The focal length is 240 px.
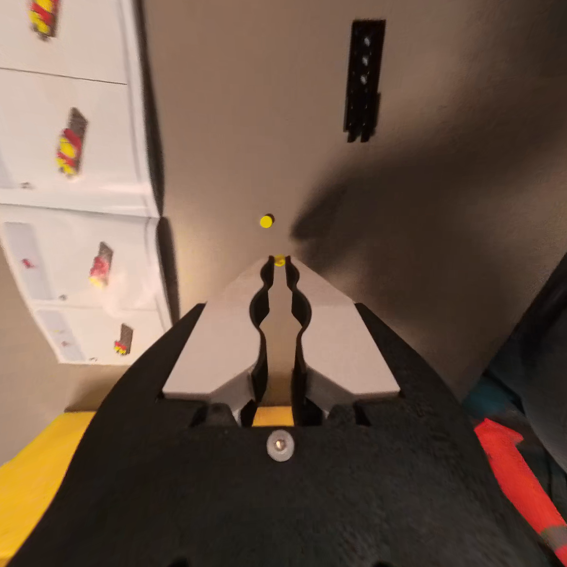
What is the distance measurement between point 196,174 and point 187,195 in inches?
0.59

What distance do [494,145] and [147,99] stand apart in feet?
0.69

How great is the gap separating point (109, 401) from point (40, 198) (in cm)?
16.1

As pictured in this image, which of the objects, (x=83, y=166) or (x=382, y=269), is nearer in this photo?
(x=83, y=166)

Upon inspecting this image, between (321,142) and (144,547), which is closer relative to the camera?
(144,547)

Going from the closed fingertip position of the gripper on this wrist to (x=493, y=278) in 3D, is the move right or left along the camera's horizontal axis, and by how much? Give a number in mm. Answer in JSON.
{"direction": "right", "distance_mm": 166}

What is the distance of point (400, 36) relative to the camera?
127 mm

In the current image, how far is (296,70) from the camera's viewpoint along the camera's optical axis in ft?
0.43

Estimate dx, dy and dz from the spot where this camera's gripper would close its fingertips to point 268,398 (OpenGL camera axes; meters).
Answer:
(-0.015, -0.129, -0.084)

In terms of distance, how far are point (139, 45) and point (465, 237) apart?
23.2cm

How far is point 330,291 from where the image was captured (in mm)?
104

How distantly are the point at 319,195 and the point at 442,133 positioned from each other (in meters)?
0.08

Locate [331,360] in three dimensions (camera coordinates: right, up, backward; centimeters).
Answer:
(1.5, -2.4, -7.3)

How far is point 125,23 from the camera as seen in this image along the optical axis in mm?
119

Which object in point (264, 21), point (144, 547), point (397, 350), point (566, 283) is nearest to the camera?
point (144, 547)

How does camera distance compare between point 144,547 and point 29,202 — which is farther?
point 29,202

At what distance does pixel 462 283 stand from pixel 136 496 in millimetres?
227

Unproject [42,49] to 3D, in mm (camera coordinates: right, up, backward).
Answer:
(-123, 119, -121)

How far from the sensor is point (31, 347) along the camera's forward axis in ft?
0.66

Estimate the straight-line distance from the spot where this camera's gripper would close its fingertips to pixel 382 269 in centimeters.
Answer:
8.2

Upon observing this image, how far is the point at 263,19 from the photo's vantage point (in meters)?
0.12

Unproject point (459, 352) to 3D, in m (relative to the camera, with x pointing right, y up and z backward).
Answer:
(0.162, -0.064, -0.219)

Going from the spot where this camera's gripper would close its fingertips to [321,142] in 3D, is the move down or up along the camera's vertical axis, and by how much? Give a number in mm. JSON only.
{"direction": "up", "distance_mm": 72}

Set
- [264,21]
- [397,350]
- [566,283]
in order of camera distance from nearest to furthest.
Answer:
[397,350]
[264,21]
[566,283]

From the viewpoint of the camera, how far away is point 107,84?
0.13 meters

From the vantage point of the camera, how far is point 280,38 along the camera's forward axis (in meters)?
0.13

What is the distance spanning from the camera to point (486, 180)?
0.16 metres
